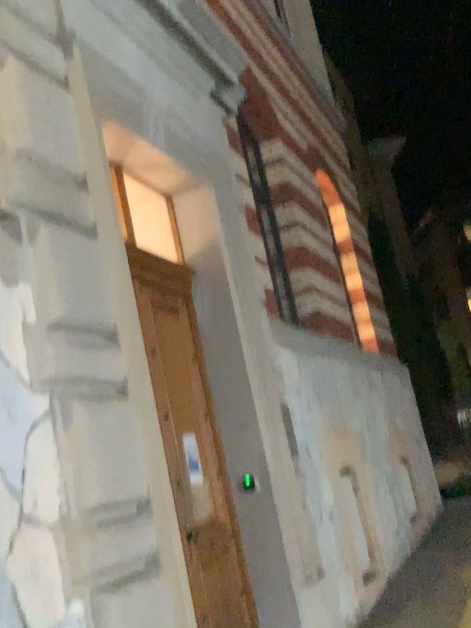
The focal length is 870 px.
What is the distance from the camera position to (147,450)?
4001 mm

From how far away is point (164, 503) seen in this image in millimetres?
4034

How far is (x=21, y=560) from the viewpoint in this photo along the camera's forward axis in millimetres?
3087

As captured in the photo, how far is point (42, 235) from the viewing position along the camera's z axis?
12.3 feet

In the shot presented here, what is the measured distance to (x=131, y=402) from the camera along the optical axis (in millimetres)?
3956

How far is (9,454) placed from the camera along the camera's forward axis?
3188 mm

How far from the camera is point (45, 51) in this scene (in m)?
4.14

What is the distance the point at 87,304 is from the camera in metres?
3.92

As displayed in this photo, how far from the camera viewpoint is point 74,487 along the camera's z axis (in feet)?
11.5
